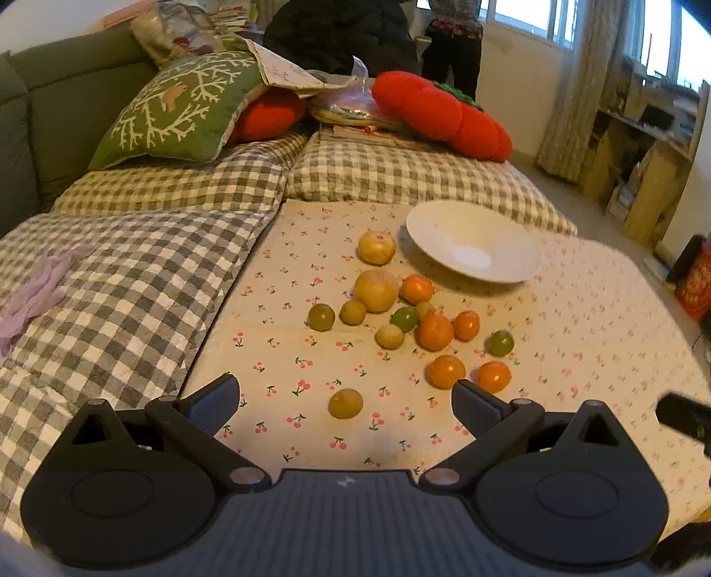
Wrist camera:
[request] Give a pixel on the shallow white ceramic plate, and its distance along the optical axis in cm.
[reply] [473, 242], 50 cm
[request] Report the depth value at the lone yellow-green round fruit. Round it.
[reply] Roughly 28 cm.
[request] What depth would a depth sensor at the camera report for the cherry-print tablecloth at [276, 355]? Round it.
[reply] Roughly 33 cm.
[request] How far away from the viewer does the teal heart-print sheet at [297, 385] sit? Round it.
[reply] I can't spot any teal heart-print sheet.
